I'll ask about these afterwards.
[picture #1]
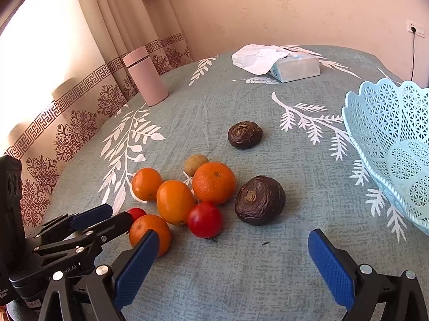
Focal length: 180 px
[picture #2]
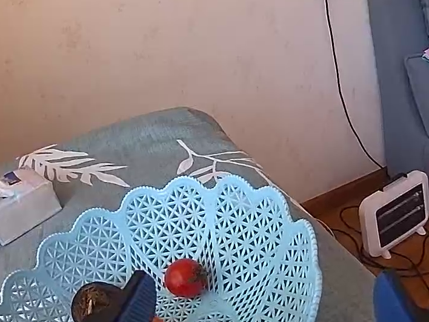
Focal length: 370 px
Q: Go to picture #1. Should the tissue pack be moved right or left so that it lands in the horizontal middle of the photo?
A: left
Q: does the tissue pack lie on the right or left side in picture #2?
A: left
